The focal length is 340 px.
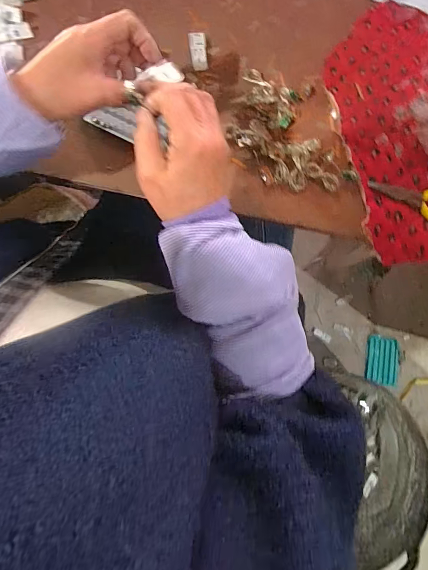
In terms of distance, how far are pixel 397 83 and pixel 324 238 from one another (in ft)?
2.27

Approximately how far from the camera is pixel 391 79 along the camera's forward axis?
0.35 metres

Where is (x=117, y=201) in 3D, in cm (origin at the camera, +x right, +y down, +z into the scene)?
(-14.5, -14.0, 55.3)

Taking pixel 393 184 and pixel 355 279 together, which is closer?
pixel 393 184

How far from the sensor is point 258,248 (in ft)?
1.04

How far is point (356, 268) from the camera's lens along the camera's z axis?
998mm

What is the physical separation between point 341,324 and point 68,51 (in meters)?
0.99

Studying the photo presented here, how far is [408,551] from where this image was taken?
831 millimetres

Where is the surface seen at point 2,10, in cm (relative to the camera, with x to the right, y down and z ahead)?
(-29.2, -38.6, 45.4)

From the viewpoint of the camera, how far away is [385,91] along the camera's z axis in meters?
0.35

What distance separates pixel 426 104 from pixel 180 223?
0.33 meters

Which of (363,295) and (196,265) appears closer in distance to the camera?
(196,265)

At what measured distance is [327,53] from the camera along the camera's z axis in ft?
1.20

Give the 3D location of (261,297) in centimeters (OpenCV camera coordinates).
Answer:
(4.4, 0.6, 30.7)

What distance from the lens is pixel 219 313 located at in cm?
31.2

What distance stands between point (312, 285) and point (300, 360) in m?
0.80

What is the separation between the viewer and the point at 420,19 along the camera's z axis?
0.33 m

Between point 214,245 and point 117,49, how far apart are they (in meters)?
0.22

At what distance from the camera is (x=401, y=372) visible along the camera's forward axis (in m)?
1.03

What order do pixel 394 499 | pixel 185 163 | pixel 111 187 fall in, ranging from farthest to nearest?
pixel 394 499
pixel 111 187
pixel 185 163

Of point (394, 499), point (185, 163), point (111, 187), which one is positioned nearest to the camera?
point (185, 163)

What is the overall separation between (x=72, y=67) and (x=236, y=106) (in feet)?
0.59

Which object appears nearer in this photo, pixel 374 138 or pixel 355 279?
pixel 374 138
